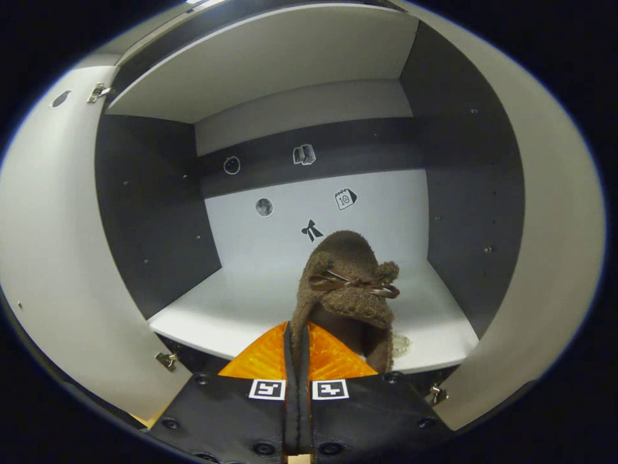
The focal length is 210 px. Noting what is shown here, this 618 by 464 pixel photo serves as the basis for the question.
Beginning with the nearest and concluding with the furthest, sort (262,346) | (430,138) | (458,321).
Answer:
1. (262,346)
2. (458,321)
3. (430,138)

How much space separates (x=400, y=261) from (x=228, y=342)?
385 mm

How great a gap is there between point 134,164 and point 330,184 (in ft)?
1.329

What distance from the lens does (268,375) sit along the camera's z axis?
71 mm

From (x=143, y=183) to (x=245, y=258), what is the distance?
1.070 ft

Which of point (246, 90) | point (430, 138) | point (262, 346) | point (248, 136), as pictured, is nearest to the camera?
point (262, 346)

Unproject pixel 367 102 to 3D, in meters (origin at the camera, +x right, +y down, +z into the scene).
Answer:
(0.131, -0.313, 0.348)

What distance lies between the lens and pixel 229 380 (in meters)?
0.058

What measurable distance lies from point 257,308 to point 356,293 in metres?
0.244

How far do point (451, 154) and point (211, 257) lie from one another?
1.847ft

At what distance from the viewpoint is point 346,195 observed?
1.386 ft

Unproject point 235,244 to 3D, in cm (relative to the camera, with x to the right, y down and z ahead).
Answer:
(-19.0, 3.6, 51.0)

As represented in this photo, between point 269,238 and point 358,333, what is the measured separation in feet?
1.214

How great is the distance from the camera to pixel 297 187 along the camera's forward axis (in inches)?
17.22

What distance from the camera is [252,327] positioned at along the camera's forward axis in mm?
263

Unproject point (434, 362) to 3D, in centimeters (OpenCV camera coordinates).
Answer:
(13.8, 15.4, 14.5)

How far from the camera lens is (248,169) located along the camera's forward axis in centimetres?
44.6

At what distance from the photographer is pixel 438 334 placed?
7.38 inches

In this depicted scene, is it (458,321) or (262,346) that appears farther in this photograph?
(458,321)

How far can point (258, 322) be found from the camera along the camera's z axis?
276 millimetres

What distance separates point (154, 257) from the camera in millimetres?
309

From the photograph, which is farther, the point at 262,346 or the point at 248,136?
the point at 248,136
